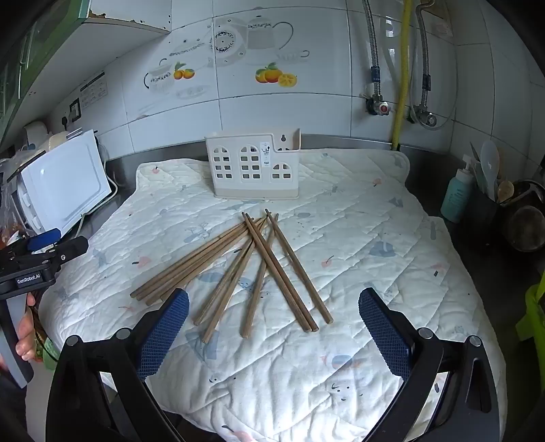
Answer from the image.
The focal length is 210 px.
What distance separates point (301, 409) from the camera?
1: 14 centimetres
2: 26 centimetres
1: 14 centimetres

Depth to point (207, 317), please.
1: 22 centimetres
2: 13 centimetres
1: 22 centimetres

If you measured straight from point (391, 236) to point (301, 409) with a ruler, what would you get?
1: 61 centimetres
2: 30 centimetres
3: 42 centimetres
4: 87 centimetres
2: 30 centimetres

From where this photo was taken, how far away is point (258, 252)?
1: 31 centimetres
2: 21 centimetres
1: 31 centimetres

I'd like to know the distance between point (258, 252) and point (207, 317).
1: 25 centimetres
2: 12 centimetres
3: 6 centimetres
2: 12 centimetres

Depth check: is point (391, 236) in front of point (220, 204) from the camera's point of view?
1: Yes
2: No
1: Yes

Which is the far one, point (437, 163) or point (146, 289)?
1: point (146, 289)
2: point (437, 163)
2: point (437, 163)

If you stretched a string from point (146, 289) straight to point (437, 163), how long would it be?
1: 198 centimetres
2: 120 centimetres
3: 72 centimetres
4: 328 centimetres
3: 72 centimetres

